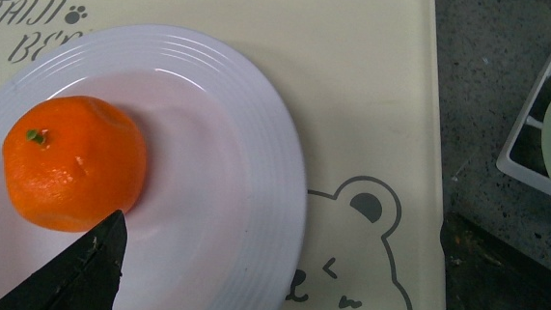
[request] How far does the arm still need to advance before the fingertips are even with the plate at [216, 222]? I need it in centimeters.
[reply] 8.7 centimetres
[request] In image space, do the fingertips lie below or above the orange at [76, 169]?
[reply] below
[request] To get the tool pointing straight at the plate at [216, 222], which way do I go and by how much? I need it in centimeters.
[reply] 2.3 centimetres to the left / 8.2 centimetres down
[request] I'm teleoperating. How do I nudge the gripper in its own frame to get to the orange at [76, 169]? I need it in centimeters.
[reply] 8.8 centimetres to the left / 3.6 centimetres down / 7.4 centimetres forward
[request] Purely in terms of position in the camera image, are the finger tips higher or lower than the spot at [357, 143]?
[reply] lower
